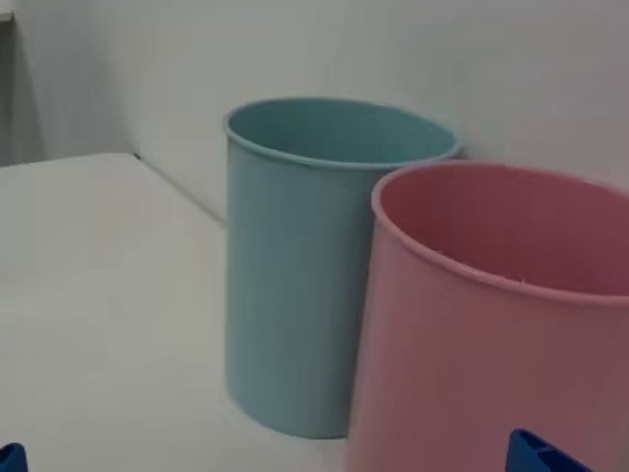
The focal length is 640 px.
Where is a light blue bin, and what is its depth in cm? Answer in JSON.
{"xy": [299, 192], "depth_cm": 39.3}
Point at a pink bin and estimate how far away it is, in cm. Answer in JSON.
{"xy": [473, 305], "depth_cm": 27.6}
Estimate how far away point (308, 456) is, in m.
0.47
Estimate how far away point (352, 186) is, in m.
0.38
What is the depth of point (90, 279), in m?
0.68
